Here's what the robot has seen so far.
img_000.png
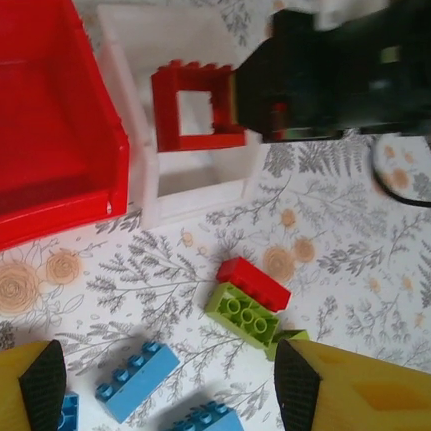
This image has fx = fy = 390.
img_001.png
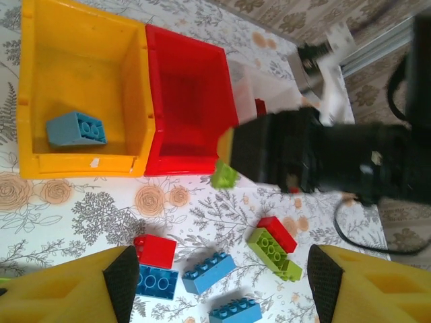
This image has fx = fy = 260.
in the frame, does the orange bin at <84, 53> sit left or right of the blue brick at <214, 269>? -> left
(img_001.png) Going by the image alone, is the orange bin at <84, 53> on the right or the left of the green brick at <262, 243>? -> left
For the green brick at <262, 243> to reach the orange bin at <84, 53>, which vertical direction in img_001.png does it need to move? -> up
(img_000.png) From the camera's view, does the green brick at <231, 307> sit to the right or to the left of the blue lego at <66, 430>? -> right
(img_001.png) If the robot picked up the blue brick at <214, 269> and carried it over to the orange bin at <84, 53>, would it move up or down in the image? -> up
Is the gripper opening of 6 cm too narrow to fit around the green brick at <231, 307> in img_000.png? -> No.
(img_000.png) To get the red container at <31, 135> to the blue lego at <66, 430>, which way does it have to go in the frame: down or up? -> down
